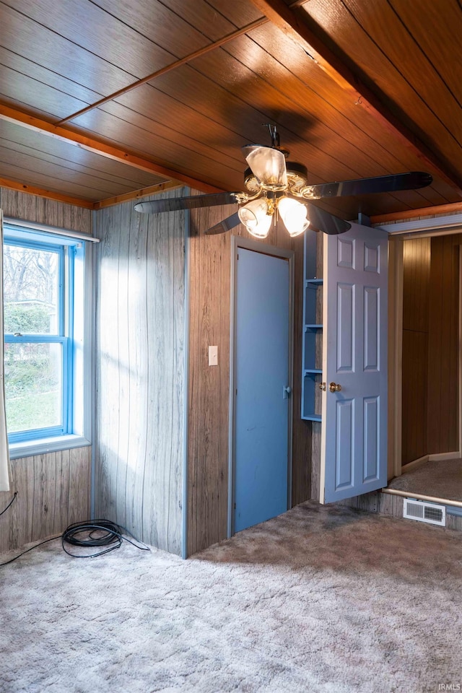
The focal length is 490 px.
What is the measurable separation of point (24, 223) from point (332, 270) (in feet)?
6.82

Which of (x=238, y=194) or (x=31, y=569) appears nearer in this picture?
(x=238, y=194)

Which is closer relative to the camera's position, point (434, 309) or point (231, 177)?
point (231, 177)

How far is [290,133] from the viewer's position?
2.39 meters

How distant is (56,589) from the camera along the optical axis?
2.61 metres

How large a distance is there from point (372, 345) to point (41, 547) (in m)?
2.73

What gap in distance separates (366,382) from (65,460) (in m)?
2.26

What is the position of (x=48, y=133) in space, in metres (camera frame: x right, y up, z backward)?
(-0.87, 1.02, -2.34)

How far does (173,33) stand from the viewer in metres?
1.63

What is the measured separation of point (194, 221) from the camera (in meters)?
3.06

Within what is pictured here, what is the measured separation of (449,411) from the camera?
5.30m

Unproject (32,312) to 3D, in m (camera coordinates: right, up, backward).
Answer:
(-1.37, 0.23, -3.38)

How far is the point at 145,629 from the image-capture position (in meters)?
2.25

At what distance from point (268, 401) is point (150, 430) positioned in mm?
934

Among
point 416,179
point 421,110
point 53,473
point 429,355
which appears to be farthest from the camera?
point 429,355

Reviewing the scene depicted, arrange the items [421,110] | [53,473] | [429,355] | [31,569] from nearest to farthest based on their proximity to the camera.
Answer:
[421,110], [31,569], [53,473], [429,355]

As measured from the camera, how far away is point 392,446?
13.8 ft

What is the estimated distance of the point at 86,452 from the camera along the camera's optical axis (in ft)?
11.7

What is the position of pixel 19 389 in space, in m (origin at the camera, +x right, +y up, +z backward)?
(-1.43, -0.29, -3.30)

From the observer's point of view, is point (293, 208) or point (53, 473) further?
point (53, 473)

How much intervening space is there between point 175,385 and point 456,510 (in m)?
2.21

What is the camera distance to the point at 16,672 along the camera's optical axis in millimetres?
1953

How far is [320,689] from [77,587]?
4.57ft
